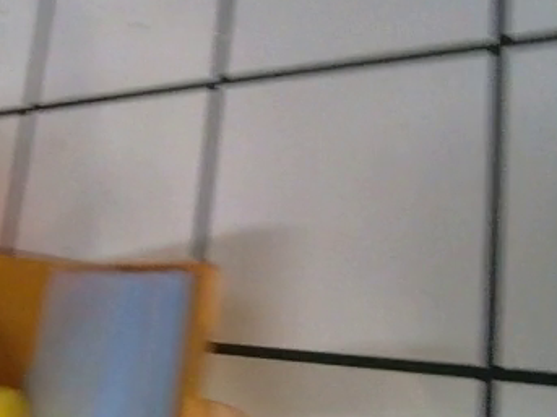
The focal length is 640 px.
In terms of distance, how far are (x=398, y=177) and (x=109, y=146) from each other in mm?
121

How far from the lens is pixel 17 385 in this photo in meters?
0.24

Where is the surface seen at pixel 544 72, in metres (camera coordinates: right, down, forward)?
(0.078, -0.040, 0.200)

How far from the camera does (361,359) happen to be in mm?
199

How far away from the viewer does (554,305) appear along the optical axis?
18.2cm

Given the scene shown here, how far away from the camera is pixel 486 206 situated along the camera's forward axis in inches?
7.73

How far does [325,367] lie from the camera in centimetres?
20.2

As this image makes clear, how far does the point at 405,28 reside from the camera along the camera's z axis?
8.73 inches

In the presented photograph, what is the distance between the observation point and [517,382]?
18.0cm

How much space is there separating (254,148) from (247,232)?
0.102 ft

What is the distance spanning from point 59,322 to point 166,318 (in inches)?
2.53

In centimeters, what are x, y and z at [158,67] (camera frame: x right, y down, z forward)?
(-4.9, -5.7, 26.2)

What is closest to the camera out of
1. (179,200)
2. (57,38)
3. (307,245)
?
(307,245)

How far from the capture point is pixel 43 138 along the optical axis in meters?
0.28

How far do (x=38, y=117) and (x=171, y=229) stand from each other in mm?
95

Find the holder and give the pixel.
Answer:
(101, 383)

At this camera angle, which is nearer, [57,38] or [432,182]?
[432,182]

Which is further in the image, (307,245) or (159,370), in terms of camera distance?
(307,245)
